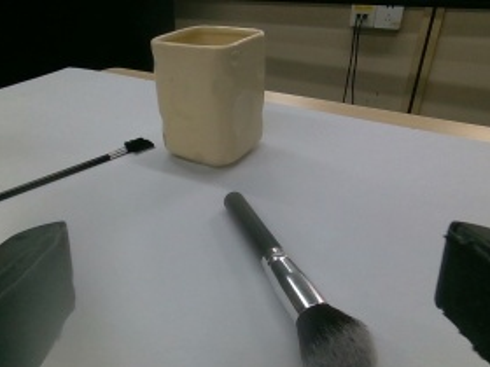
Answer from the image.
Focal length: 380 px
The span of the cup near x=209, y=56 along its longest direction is 13.6 cm.
